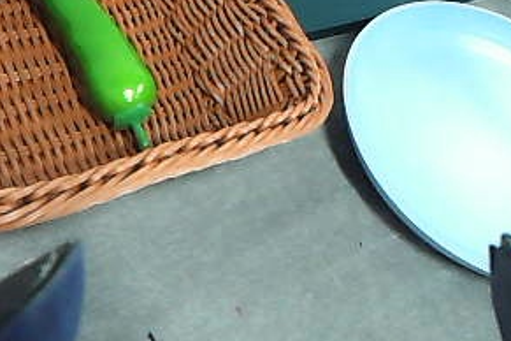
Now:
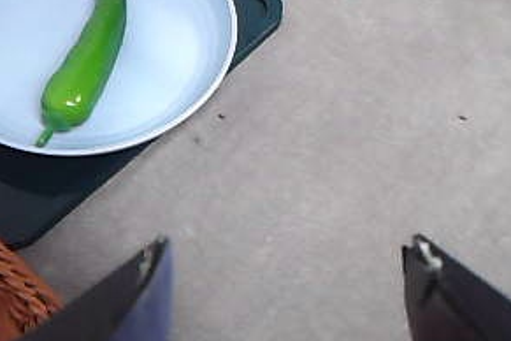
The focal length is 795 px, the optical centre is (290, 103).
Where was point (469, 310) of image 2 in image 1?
on the gripper
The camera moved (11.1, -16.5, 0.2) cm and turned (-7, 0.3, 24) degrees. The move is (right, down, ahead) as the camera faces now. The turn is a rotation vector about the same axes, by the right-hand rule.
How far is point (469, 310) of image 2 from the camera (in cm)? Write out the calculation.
Match in image 1: it moves with the camera, so can't triangulate
Depth ≈ 10.2 cm
